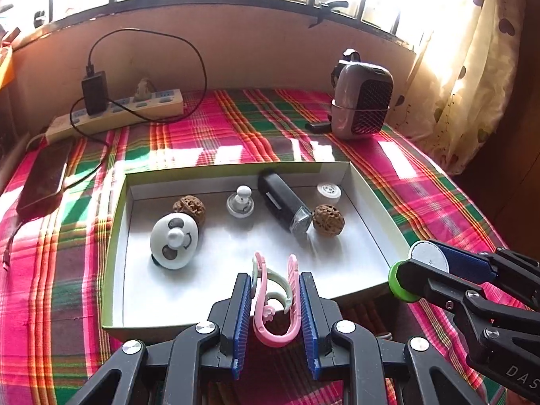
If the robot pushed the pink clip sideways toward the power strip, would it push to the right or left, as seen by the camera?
left
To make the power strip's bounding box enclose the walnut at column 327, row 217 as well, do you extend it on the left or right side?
right
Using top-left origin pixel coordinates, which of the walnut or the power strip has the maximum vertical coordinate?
the walnut
